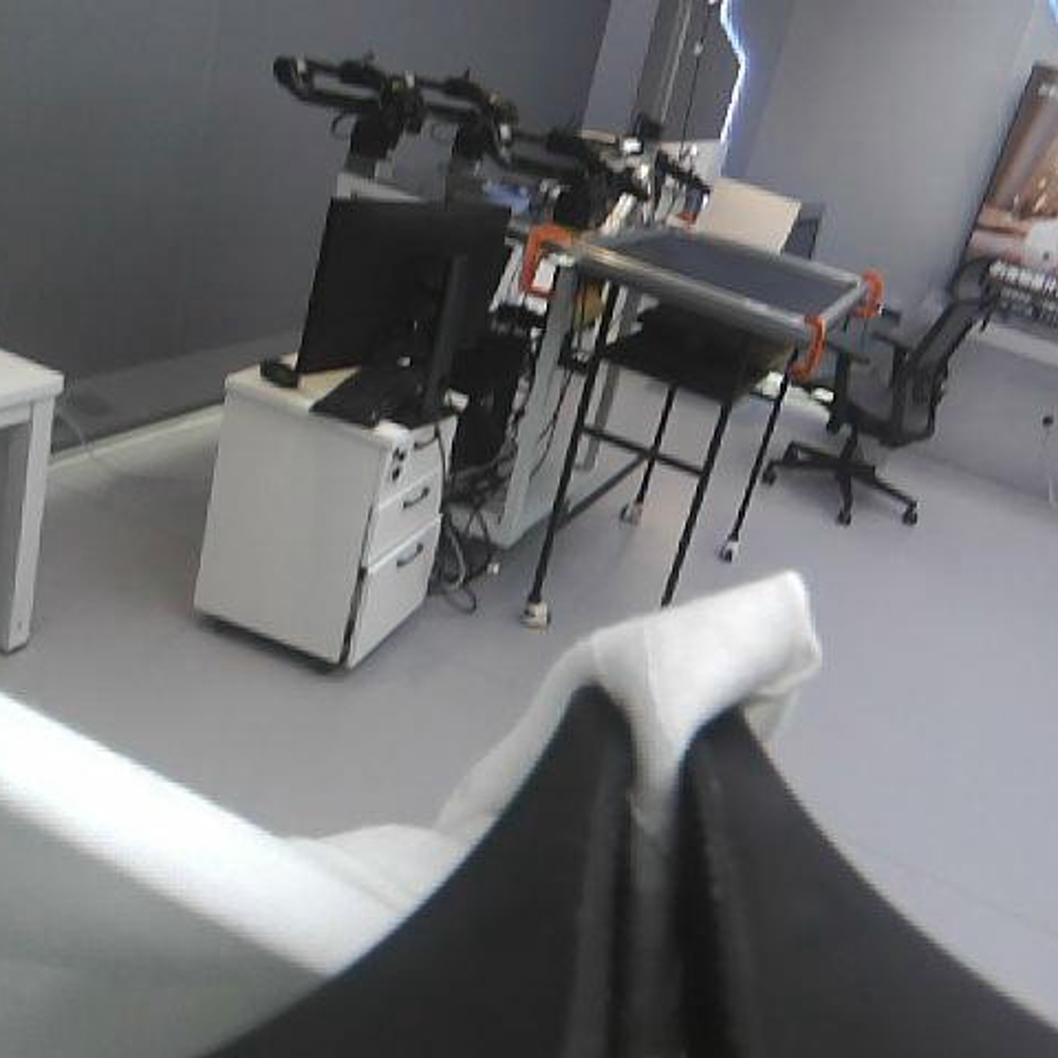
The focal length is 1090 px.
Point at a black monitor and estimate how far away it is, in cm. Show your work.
Position in the image: (411, 270)
Edge pixels: (388, 367), (423, 203)
Apparent span = sqrt((423 - 388)**2 + (367 - 203)**2) = 168 px
Actual span ~ 39.4 cm
Distance from the camera = focal length * actual span / apparent span = 1090 * 39.4 / 168 = 255.6 cm
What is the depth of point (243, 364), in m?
4.001
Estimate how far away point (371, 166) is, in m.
3.246
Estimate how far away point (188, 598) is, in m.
2.736
